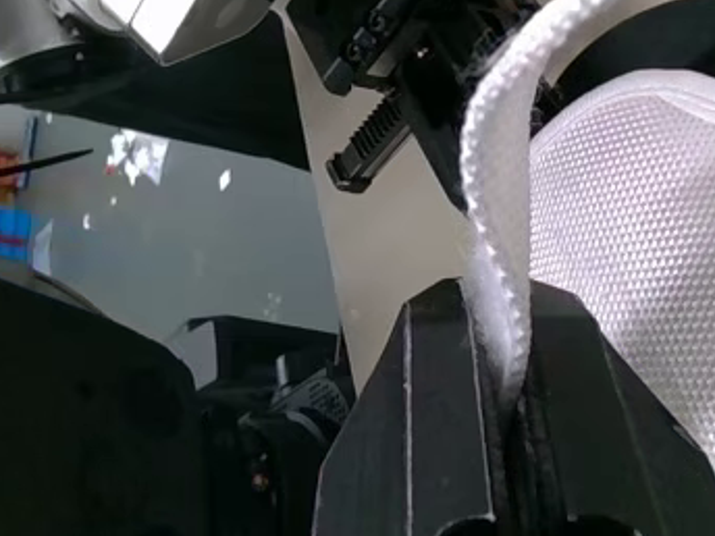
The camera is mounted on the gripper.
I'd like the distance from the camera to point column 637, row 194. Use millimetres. 161 millimetres.
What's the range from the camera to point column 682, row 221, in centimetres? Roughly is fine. 15 centimetres.
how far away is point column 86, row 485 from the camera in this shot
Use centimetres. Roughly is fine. 30 centimetres.
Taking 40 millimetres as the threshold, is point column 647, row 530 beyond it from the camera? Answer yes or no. Yes.
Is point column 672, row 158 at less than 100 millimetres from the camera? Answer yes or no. No.
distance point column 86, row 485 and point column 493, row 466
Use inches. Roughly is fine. 11 inches.
